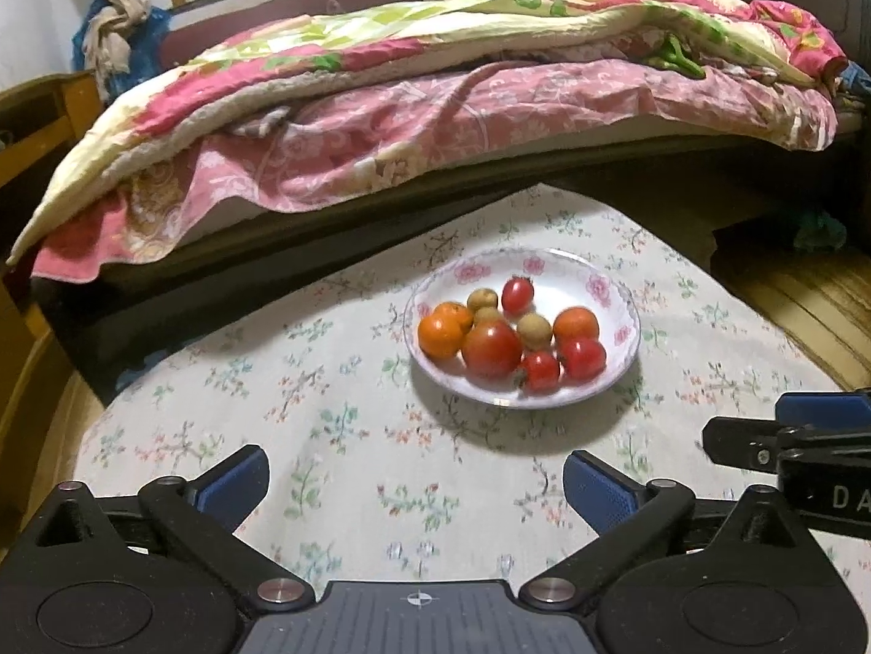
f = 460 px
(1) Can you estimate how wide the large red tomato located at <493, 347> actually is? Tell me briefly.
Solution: Roughly 4.2 centimetres.
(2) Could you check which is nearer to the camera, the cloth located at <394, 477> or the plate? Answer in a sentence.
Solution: Pretty sure it's the cloth.
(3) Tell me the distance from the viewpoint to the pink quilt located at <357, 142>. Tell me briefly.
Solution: Close to 40.1 centimetres.
